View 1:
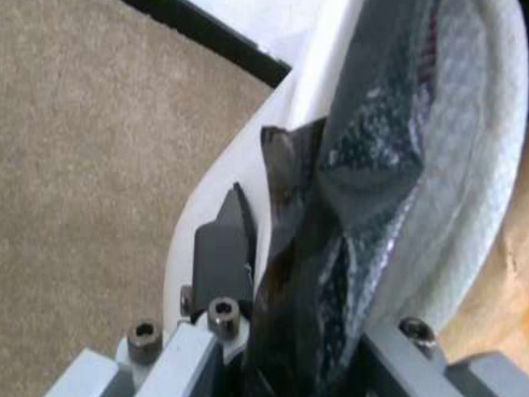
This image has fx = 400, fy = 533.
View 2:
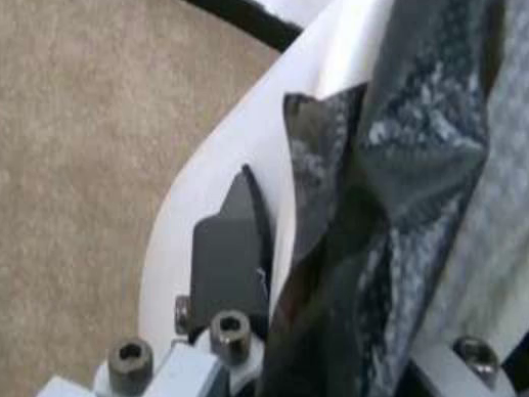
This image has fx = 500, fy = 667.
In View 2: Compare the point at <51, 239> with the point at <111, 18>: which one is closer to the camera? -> the point at <51, 239>
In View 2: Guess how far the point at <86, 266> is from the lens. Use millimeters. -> about 559 mm
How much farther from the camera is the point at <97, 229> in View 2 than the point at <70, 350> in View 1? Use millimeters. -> 166 mm
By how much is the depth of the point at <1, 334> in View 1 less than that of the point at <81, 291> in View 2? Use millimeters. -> 167 mm
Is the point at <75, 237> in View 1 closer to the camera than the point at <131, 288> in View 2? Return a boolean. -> true
